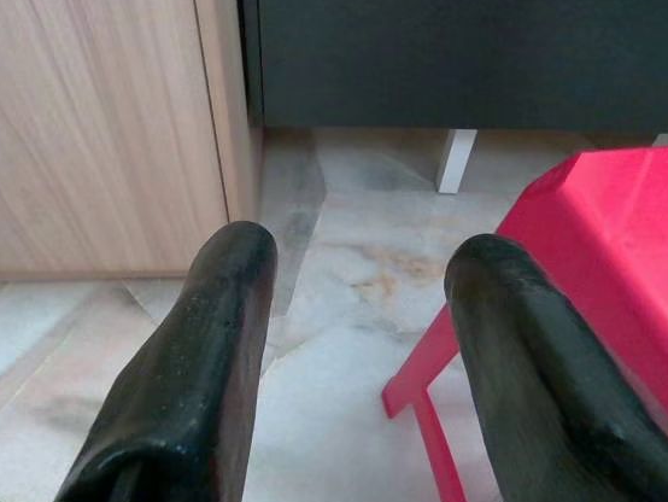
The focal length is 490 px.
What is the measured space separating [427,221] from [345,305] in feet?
0.830

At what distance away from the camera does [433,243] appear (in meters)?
0.893

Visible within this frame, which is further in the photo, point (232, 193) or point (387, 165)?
point (387, 165)

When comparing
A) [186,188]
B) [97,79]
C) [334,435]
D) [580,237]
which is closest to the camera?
[580,237]

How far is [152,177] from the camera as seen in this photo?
561mm

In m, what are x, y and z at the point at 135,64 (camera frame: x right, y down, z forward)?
(-0.186, -0.175, 0.453)

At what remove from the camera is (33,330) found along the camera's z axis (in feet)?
2.395

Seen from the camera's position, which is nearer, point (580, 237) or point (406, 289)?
point (580, 237)

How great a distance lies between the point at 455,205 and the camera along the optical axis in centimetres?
96.3

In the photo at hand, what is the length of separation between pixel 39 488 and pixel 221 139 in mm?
473

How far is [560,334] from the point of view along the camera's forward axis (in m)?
0.068

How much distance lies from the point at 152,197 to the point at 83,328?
285 millimetres

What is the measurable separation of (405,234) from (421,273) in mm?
91

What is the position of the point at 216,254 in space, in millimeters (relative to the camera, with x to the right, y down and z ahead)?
(-21, 1, 88)

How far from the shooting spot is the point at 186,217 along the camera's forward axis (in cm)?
61.6

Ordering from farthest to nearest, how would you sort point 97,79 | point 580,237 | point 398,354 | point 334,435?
point 398,354 > point 334,435 > point 97,79 > point 580,237

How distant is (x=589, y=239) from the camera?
296 millimetres

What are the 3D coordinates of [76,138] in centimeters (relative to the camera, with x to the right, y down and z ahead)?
(-27.3, -12.0, 51.3)

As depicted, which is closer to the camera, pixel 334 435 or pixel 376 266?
pixel 334 435

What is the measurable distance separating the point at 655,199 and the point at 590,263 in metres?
0.064

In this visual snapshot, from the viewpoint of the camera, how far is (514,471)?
7.5 centimetres

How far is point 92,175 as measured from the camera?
0.555 m

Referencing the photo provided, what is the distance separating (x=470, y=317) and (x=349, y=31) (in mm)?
593
